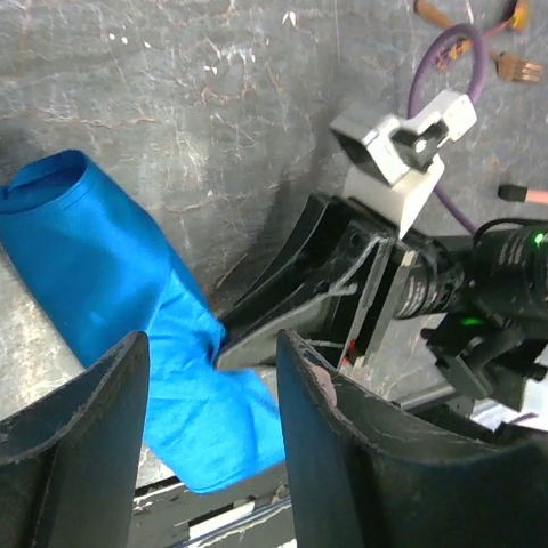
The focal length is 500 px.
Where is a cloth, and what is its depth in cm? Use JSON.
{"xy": [110, 280], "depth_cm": 22.6}
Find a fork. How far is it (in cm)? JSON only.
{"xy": [520, 71], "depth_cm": 50.2}
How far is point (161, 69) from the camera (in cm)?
27.8
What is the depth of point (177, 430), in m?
0.275
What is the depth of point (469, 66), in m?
0.459
